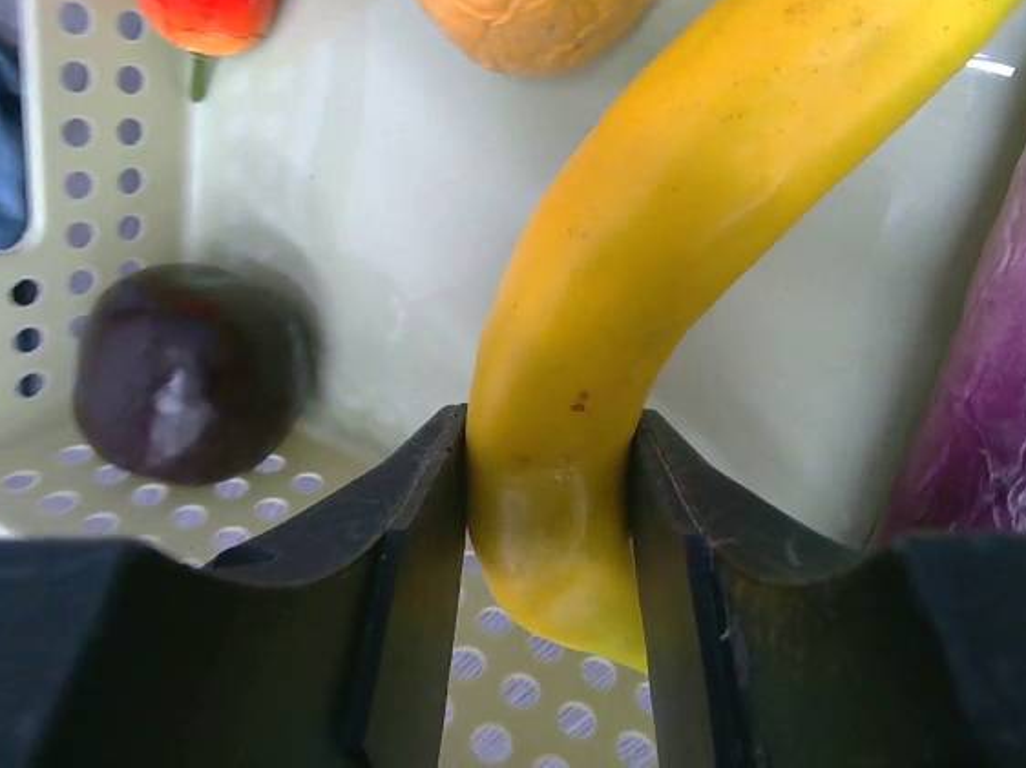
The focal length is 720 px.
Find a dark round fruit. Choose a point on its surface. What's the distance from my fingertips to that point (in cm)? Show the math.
Where the fingertips would meet: at (549, 424), depth: about 14.9 cm
Dark round fruit: at (194, 376), depth: about 18.5 cm
Forward = object depth - fingertip depth = 18.5 - 14.9 = 3.6 cm
Right of the fingertips: about -9.3 cm
Down from the fingertips: about -0.8 cm
Total distance = sqrt(forward^2 + right^2 + down^2) = sqrt(3.6^2 + (-9.3)^2 + (-0.8)^2) = 10.0 cm
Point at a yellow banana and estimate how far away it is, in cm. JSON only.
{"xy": [838, 37], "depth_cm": 8.8}
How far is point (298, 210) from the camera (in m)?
0.220
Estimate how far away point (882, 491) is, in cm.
17.9
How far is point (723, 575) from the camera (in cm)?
6.8
